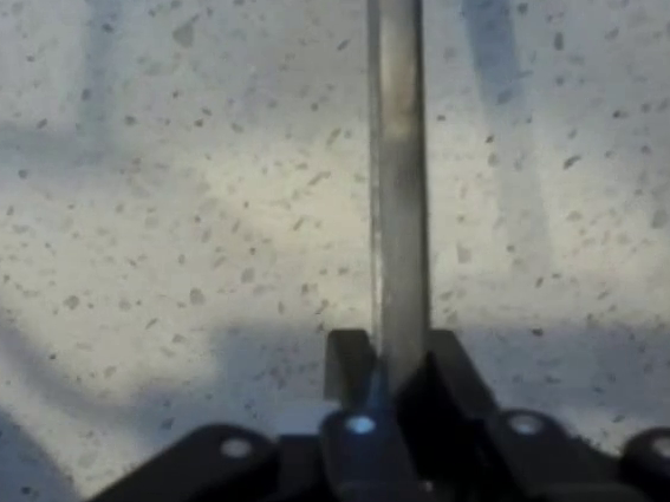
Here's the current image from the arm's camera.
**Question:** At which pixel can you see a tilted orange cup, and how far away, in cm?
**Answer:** The camera can't see the tilted orange cup from here.

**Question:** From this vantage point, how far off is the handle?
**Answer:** That's 16.0 cm.

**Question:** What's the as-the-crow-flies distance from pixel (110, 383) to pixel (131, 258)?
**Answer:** Best guess: 3.1 cm.

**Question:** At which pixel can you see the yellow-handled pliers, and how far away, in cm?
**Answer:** I can't spot any yellow-handled pliers.

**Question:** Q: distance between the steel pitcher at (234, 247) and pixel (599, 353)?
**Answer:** I'd need a view that shows the steel pitcher, and this one doesn't.

